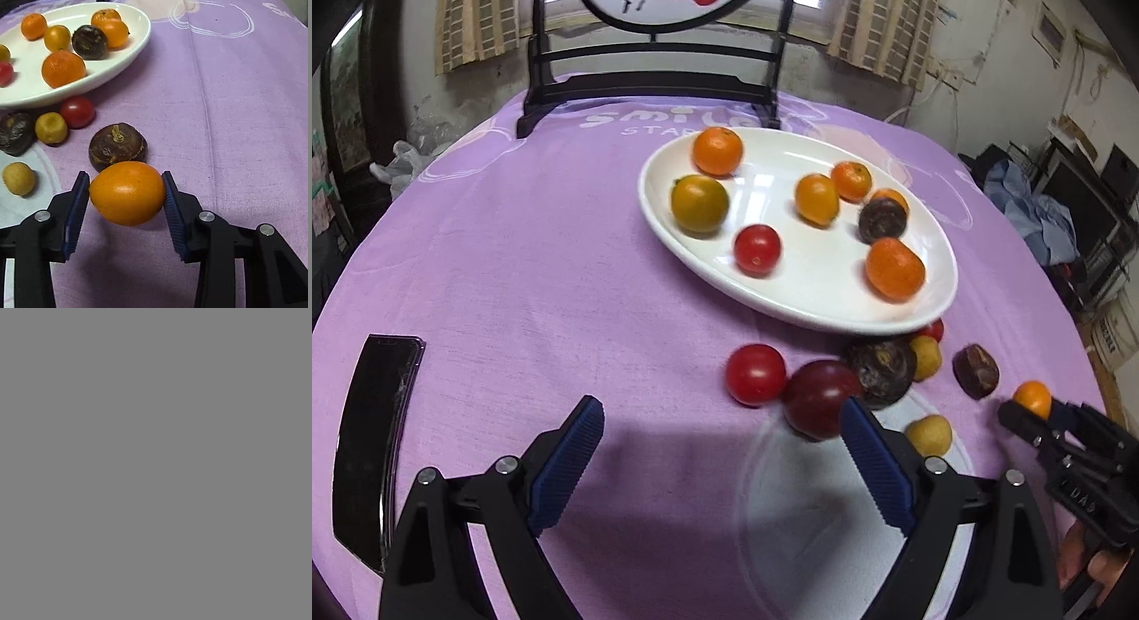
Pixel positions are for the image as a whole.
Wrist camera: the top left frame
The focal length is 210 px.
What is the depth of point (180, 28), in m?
0.28
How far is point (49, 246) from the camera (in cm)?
6.3
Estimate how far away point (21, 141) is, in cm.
16.4
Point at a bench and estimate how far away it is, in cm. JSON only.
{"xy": [260, 113], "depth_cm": 16.5}
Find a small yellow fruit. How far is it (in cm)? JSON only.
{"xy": [19, 178], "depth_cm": 13.5}
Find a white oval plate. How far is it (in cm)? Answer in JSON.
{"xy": [15, 99], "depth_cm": 16.2}
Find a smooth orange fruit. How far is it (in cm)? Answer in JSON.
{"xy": [126, 193], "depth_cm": 9.6}
